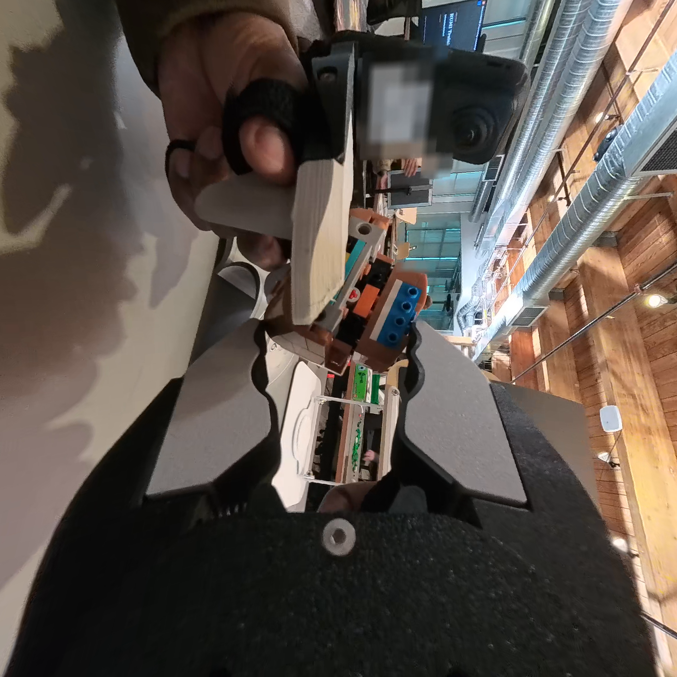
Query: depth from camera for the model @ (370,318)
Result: 0.12 m.
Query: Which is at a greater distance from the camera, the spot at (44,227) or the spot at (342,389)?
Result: The spot at (342,389).
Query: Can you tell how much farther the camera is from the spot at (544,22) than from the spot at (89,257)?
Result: 4.35 m.
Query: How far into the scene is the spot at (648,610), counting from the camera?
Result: 2.36 m.
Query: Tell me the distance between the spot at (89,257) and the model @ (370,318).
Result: 0.16 m.
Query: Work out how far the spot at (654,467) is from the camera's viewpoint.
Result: 2.57 m.
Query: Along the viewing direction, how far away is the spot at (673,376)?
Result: 2.65 m.
